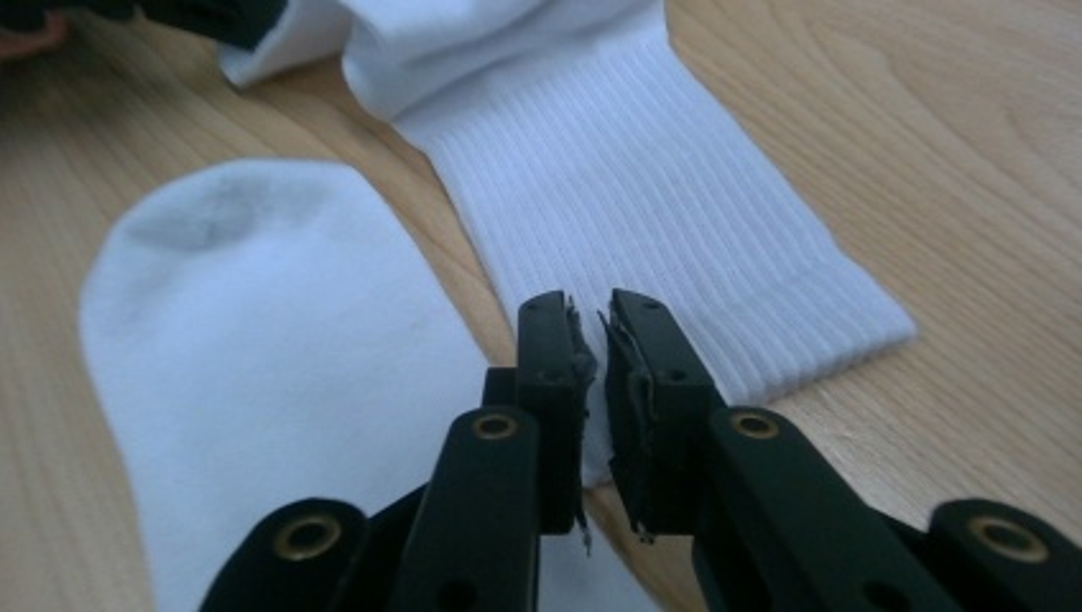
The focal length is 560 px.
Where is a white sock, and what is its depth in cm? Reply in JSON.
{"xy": [287, 363], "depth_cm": 12.8}
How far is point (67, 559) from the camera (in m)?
0.125
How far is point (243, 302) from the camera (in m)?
0.143
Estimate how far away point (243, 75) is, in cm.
17.6
